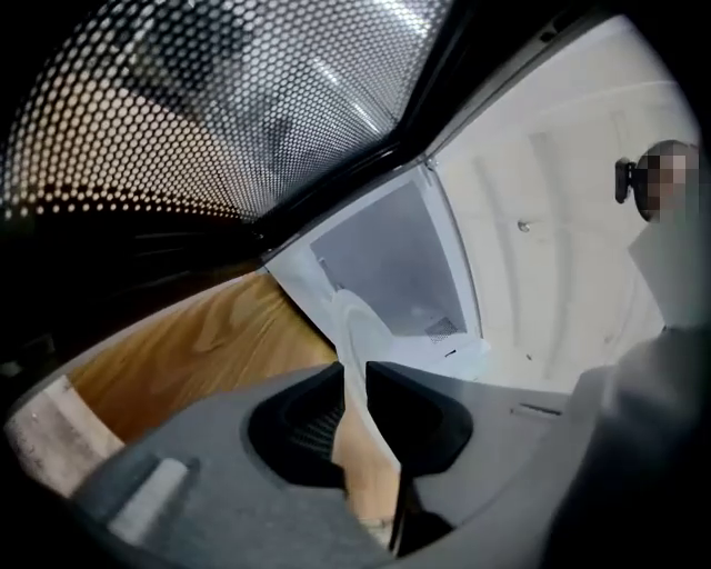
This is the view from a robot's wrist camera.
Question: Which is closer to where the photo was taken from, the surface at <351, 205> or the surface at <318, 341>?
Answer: The surface at <351, 205>

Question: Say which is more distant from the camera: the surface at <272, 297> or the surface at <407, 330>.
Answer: The surface at <407, 330>

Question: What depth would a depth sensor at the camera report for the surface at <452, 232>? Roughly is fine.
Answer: 0.20 meters

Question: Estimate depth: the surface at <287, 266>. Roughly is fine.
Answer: 0.20 meters

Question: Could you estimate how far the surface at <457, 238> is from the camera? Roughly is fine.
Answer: 0.21 meters

